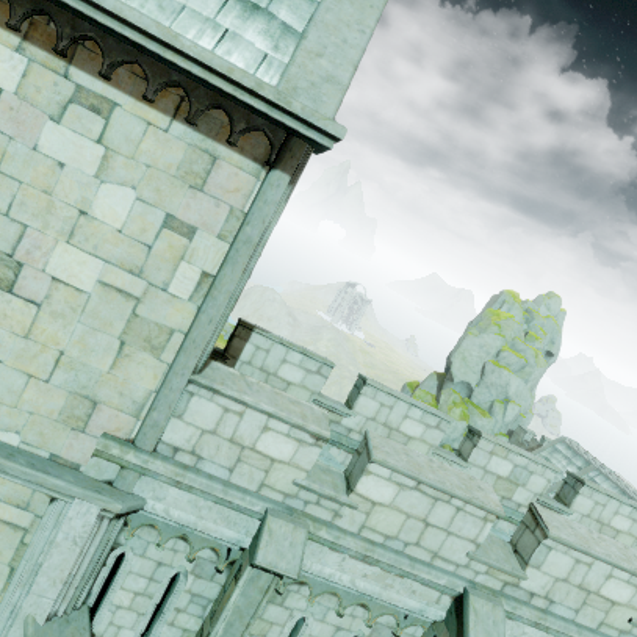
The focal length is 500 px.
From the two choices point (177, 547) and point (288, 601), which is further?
point (288, 601)

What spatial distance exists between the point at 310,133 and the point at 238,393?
3.65m

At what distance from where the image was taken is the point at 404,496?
7865 millimetres

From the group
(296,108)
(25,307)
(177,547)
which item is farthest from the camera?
(177,547)

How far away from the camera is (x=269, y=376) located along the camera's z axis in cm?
1069

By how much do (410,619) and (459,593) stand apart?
0.96m

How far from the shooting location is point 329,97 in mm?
5680

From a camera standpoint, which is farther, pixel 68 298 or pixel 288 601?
pixel 288 601

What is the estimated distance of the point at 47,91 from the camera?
571 cm

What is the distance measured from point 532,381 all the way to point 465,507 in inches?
1739

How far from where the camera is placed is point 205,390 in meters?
7.01

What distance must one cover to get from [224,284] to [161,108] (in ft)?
7.68

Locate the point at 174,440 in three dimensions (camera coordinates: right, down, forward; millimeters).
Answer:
(-2015, 1655, 7141)

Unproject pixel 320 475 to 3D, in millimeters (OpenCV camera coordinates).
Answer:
(12, 2320, 7901)

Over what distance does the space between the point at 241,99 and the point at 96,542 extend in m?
6.25

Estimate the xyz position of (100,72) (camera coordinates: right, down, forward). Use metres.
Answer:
(-2.60, -2.95, 5.63)

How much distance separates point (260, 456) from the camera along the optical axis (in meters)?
7.39

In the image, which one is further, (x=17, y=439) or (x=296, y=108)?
(x=17, y=439)

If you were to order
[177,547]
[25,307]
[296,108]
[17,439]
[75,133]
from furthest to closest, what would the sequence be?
[177,547]
[17,439]
[25,307]
[75,133]
[296,108]

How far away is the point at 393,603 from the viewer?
8.30 metres

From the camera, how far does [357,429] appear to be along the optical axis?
11.3 m

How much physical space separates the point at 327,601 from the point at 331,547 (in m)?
1.26

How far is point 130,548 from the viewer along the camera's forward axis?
7.71 m
